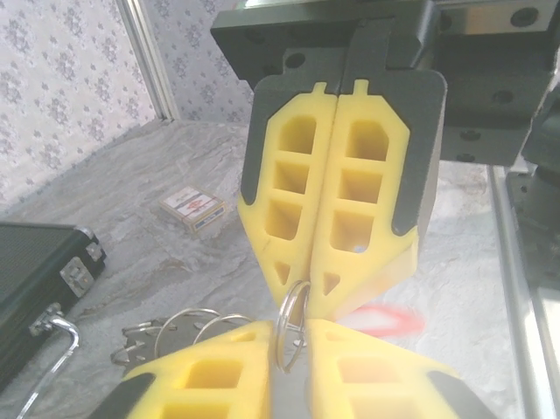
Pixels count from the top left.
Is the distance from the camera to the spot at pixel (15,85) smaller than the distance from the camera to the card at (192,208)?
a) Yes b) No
b)
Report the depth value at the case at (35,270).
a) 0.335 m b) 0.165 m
a)
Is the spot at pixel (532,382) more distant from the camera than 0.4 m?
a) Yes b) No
b)
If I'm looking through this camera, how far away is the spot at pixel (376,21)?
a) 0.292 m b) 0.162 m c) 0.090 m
c)
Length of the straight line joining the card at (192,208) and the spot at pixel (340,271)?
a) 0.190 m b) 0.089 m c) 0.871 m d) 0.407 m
d)
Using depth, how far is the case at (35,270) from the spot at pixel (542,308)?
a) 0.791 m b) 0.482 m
b)
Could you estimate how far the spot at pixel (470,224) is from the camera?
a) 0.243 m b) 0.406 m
b)
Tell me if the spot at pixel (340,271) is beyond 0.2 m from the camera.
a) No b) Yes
a)
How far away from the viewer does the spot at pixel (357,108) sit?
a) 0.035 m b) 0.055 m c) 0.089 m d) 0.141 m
c)
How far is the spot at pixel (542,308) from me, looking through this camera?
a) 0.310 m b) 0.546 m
a)
